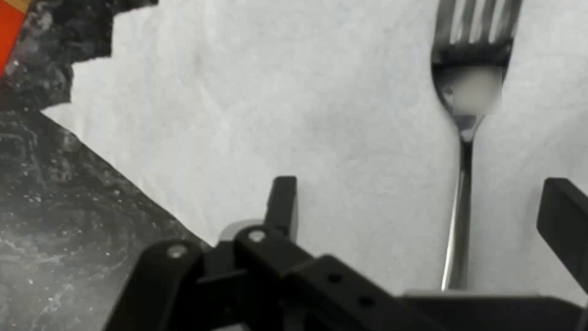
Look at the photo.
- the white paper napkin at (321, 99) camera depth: 0.159 metres.
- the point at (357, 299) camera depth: 0.086 metres.
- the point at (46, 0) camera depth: 0.160 metres.
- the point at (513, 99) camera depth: 0.149 metres.
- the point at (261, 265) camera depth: 0.106 metres.
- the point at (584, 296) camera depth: 0.179 metres.
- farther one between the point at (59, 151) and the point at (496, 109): The point at (59, 151).
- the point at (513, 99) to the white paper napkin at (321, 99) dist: 0.067 metres.
